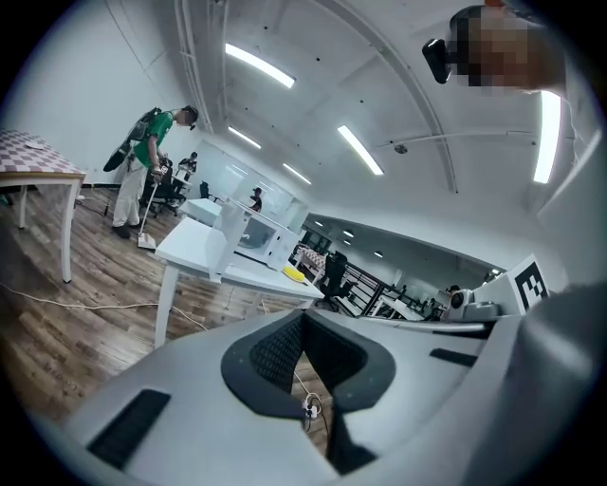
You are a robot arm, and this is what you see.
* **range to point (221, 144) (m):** 4.37
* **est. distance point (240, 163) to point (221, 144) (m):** 1.04
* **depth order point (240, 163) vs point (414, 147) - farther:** point (240, 163)
